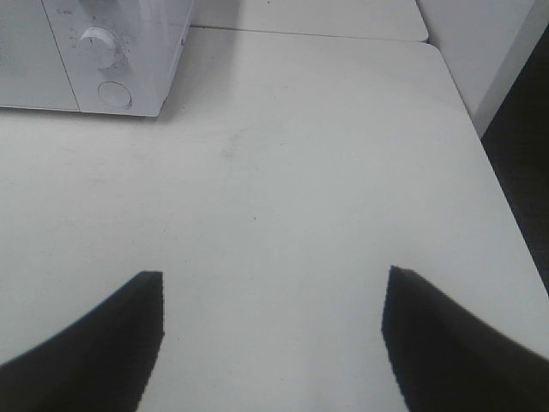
The depth of the point at (369, 368) is 0.349 meters.
The front-to-back separation from the point at (288, 328) back to the point at (479, 29) is 0.217 meters.
The picture puts the point at (15, 76) at a depth of 0.479 meters.
The segment joining the point at (427, 148) and the point at (15, 76) has a length of 0.486 meters.
